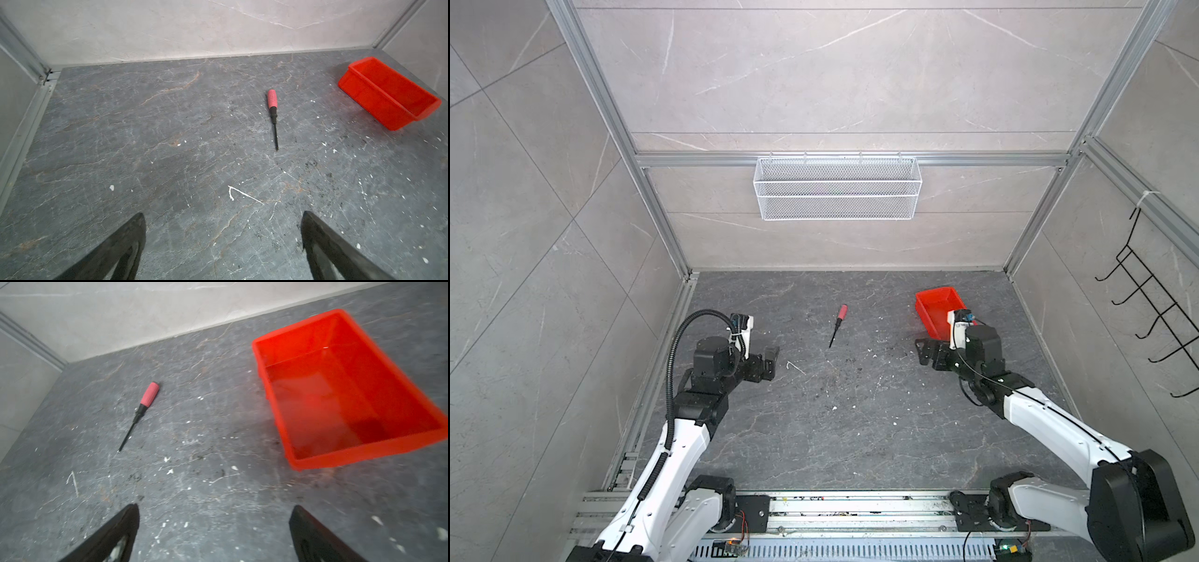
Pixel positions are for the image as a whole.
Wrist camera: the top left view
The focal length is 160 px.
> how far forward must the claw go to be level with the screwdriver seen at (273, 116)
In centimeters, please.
Looks like 29.0 cm.
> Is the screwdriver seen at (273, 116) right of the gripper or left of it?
Right.
